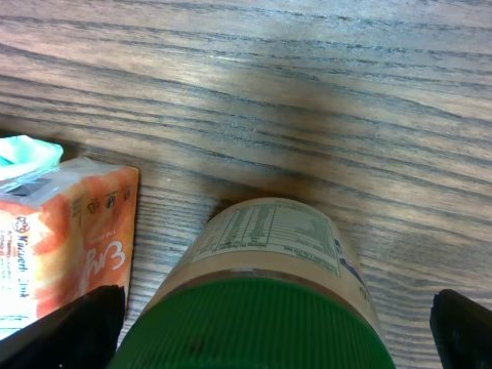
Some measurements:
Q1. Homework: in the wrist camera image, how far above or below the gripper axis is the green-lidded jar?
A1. up 2.2 cm

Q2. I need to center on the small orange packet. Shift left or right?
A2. left

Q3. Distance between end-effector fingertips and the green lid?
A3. 3.5 cm

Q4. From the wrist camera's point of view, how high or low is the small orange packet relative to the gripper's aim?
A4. up 2.7 cm

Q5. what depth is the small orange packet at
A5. 8.4 cm

